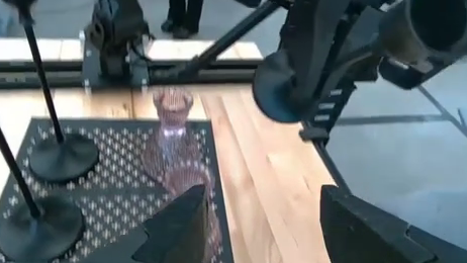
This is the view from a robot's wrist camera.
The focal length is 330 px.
Query: Looking at this wrist-camera photo, should the end effector go up or down to be pointed right at the black candle stick holder located at (41, 231)?
A. down
B. up
Result: A
Query: Right or left: which way to slide the gripper toward the black candle stick holder located at (41, 231)?
A. right
B. left
Result: B
Query: In the direction the gripper is pointing, how far off is the black candle stick holder located at (41, 231)?
A. 0.142 m
B. 0.668 m
C. 0.307 m
Result: A
